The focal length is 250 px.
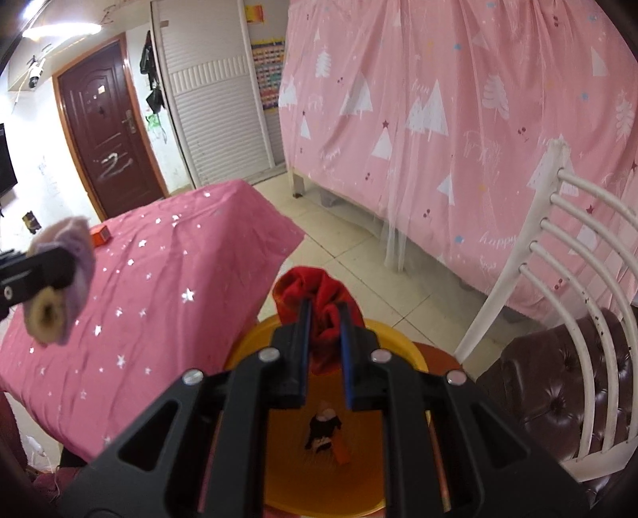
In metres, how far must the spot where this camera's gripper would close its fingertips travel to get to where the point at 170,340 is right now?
0.120

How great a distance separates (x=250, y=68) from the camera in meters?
1.562

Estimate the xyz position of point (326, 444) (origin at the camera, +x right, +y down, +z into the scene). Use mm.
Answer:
(5, 303, 296)

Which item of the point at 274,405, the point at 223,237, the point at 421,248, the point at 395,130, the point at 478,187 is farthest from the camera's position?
the point at 421,248

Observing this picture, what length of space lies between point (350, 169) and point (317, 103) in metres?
0.439

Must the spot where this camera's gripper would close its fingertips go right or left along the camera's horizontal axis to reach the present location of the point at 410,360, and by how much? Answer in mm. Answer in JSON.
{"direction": "right", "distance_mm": 92}

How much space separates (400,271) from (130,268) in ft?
3.619

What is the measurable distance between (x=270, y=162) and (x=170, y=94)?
1148 millimetres

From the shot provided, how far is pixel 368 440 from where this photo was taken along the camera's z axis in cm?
29.4

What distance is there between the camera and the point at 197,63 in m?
1.298

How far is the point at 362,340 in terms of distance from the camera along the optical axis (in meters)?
0.089

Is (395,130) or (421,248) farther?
(421,248)

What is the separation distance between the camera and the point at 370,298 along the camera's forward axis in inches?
42.50

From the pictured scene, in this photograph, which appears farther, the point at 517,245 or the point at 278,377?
the point at 517,245

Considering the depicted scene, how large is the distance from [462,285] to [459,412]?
1151 mm

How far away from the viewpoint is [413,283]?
109.8cm

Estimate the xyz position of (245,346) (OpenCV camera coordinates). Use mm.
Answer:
(-84, 101, 239)

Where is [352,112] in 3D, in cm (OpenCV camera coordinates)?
(13.6, -66.3, 103.7)

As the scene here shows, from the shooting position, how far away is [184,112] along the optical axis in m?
1.481

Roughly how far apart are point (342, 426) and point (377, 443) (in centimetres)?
6.4

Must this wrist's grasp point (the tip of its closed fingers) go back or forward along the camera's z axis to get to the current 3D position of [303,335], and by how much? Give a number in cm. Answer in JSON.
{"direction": "back", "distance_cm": 4.0}

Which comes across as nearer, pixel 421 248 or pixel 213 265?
pixel 213 265

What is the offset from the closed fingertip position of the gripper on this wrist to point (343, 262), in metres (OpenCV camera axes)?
(0.099, 0.023, 1.139)

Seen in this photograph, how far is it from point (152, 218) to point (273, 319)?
24.5 centimetres

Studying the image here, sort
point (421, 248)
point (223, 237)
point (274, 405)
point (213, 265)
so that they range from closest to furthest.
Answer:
1. point (274, 405)
2. point (213, 265)
3. point (223, 237)
4. point (421, 248)

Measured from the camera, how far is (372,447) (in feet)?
0.932

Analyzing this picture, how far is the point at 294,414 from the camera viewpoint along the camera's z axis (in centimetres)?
34.6
